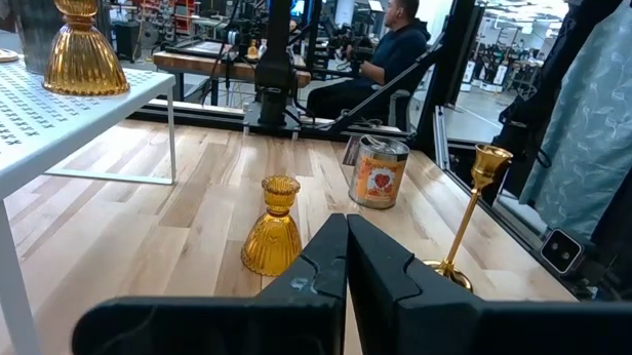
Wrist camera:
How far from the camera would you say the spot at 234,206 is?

46.0 cm

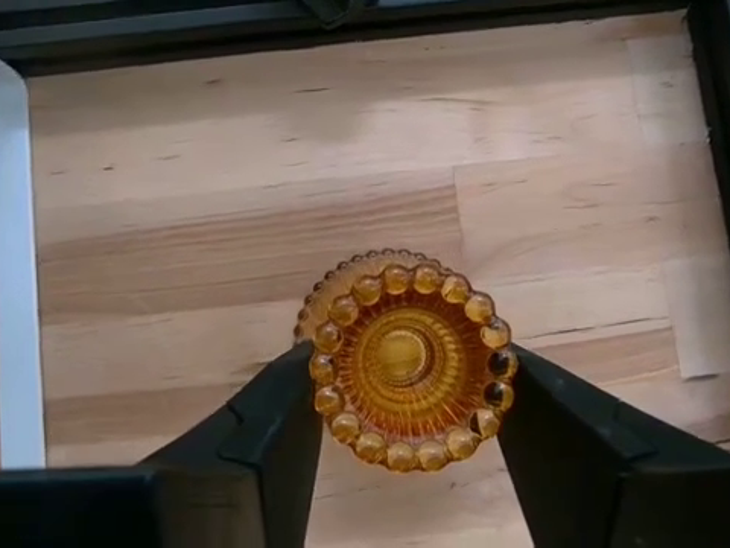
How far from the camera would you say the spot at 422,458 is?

9.1 cm

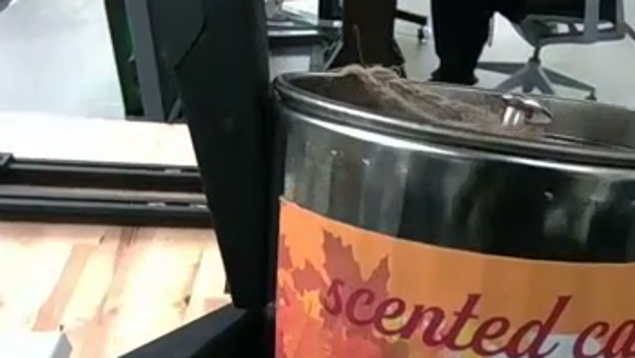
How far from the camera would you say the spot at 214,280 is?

52.0 cm

